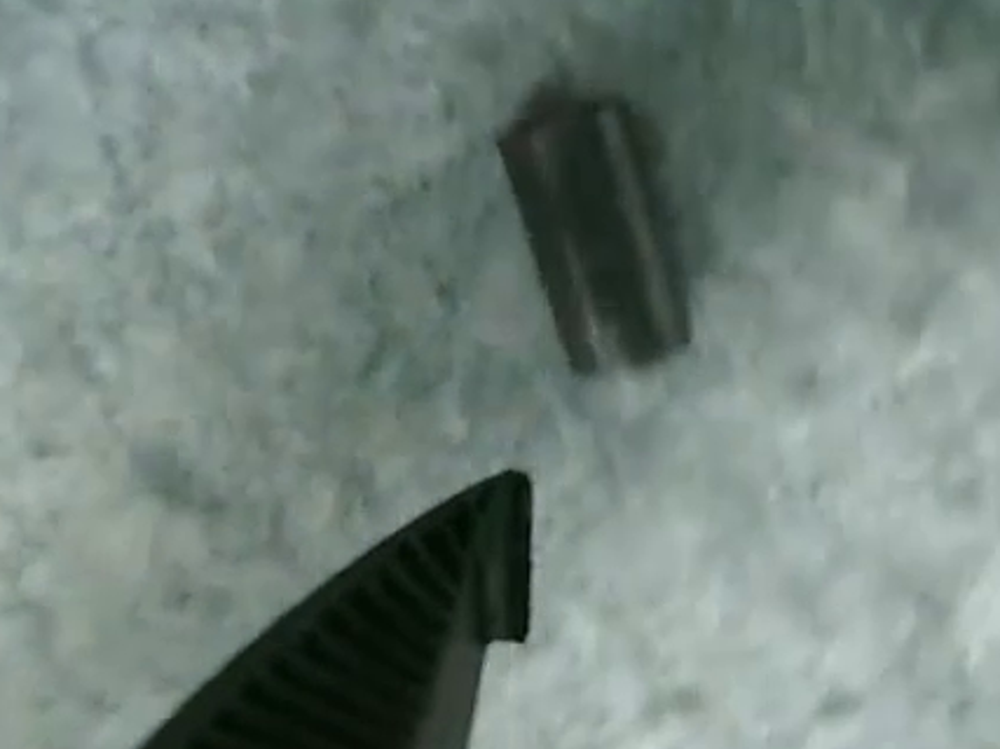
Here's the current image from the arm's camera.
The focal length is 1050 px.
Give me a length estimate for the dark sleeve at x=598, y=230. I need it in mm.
41 millimeters

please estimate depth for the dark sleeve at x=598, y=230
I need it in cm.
14 centimeters

